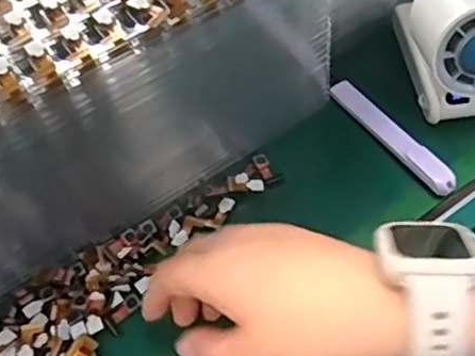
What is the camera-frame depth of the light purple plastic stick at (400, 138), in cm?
41.5
